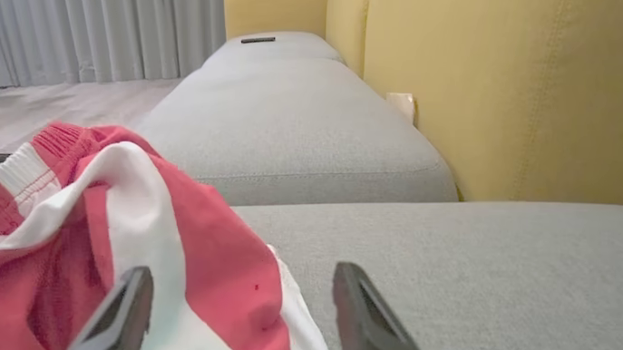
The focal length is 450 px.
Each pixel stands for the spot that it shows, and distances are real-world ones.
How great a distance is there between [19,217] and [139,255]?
0.06m

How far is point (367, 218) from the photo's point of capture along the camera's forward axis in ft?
1.37

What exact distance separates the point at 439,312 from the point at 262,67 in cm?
116.6

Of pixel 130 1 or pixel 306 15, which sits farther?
pixel 130 1

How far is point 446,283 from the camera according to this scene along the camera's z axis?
309 millimetres

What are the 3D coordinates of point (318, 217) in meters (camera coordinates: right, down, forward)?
(0.006, 0.039, 0.415)

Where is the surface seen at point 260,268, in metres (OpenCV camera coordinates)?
(-0.021, 0.040, 0.188)

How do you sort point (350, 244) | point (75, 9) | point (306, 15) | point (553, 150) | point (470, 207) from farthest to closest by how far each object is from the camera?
point (75, 9), point (306, 15), point (553, 150), point (470, 207), point (350, 244)

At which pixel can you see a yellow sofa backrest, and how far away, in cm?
(561,43), 56.3 cm

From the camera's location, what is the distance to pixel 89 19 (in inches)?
140.30

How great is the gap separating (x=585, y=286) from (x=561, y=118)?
0.32 metres

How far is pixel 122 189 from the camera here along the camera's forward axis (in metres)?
0.16

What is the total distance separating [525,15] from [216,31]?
341.0 cm

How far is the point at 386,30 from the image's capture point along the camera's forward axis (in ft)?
4.31

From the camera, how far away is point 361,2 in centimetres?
169.5

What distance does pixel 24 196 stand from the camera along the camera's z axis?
16.5cm

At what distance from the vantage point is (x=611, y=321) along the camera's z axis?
28.1 cm

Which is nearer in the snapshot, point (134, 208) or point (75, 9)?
point (134, 208)
